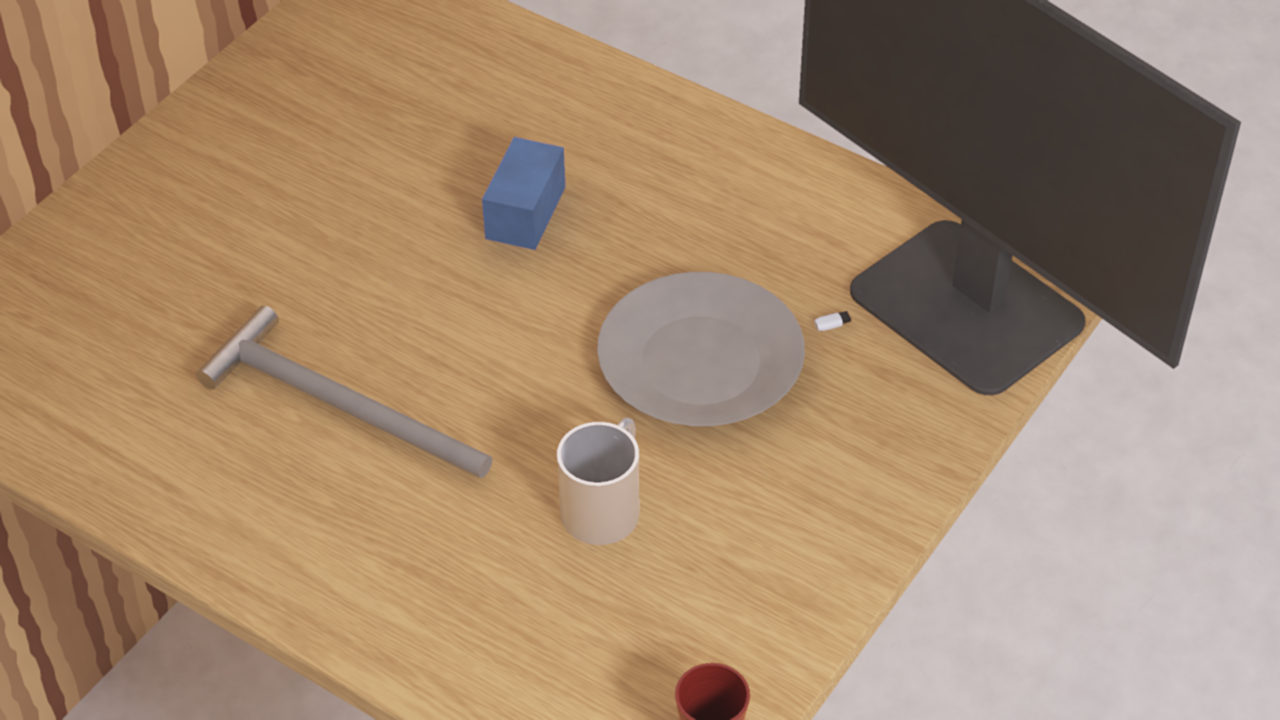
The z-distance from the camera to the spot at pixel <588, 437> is 2.27 meters.
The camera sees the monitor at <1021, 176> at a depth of 2.29 meters.
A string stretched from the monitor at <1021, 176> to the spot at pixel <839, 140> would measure 1.60 meters.
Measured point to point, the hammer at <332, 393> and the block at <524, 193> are 0.32 meters apart.
